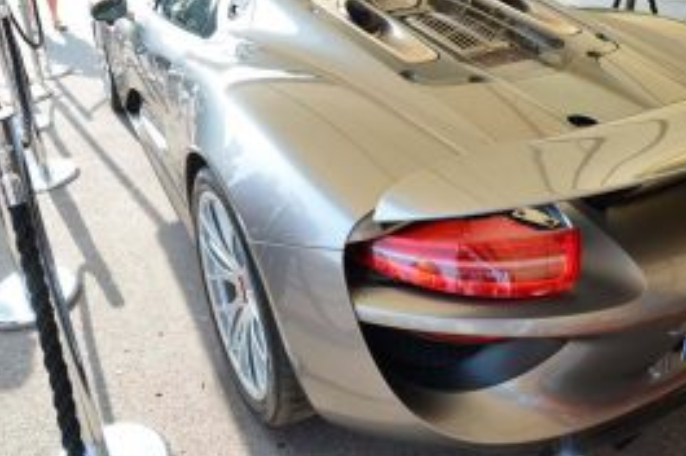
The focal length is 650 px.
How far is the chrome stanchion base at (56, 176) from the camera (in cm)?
372.3
